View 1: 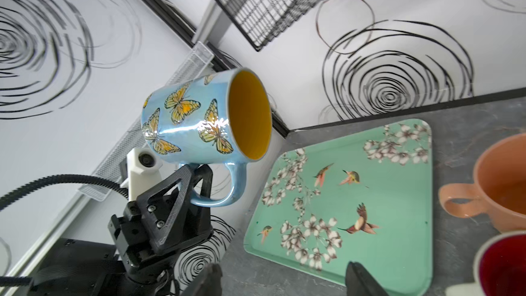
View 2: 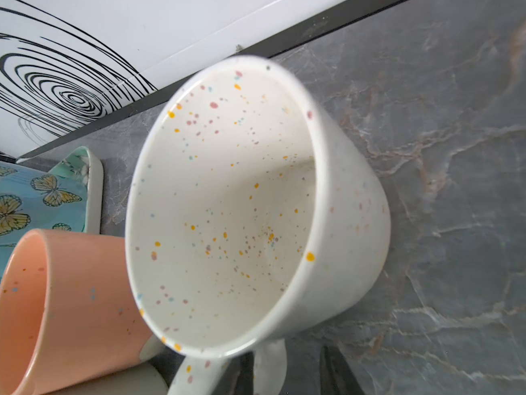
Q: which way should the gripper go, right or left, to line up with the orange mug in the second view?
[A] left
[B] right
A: A
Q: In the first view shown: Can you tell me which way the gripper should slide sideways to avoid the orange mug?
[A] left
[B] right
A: A
